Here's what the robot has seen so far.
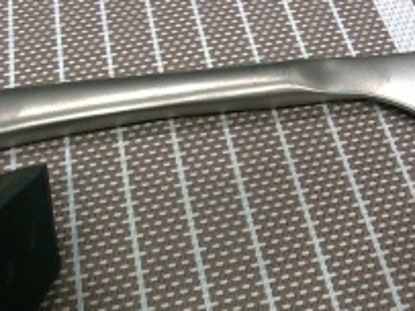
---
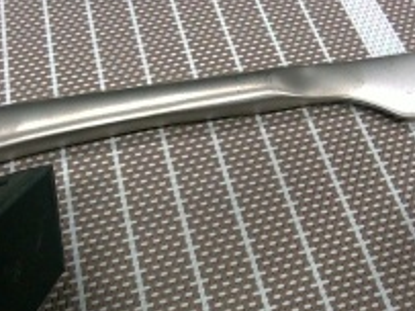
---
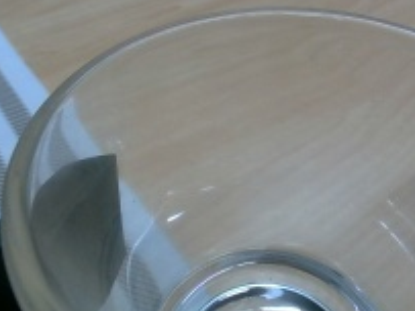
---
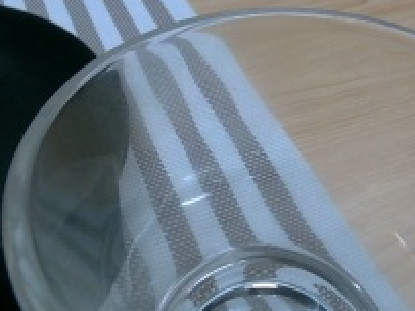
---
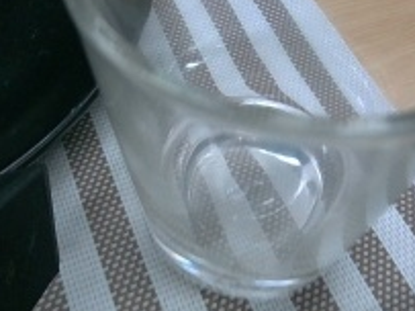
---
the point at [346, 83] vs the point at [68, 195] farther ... The point at [346, 83].
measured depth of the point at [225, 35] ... 0.18 m.
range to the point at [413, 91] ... 0.17 m.
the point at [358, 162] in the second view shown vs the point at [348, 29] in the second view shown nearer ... The point at [358, 162] in the second view shown.
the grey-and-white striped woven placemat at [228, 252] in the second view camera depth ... 0.10 m.
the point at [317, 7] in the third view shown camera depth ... 0.31 m.
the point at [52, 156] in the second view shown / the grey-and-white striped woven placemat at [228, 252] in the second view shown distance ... 0.05 m.
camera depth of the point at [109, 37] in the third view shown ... 0.29 m.
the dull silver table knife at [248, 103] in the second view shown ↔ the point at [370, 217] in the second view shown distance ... 0.04 m.
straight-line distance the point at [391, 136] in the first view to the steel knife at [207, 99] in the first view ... 0.05 m.
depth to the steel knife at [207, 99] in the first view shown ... 0.11 m.
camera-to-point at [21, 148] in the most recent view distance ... 0.12 m.
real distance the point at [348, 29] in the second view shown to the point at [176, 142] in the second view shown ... 0.06 m.
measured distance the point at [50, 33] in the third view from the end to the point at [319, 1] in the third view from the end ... 0.19 m.
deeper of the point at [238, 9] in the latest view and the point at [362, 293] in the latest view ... The point at [238, 9] in the latest view.
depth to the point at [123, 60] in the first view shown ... 0.12 m.
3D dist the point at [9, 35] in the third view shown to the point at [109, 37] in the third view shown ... 0.07 m.
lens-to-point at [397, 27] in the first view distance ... 0.12 m.
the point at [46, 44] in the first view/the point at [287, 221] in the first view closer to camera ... The point at [287, 221] in the first view.
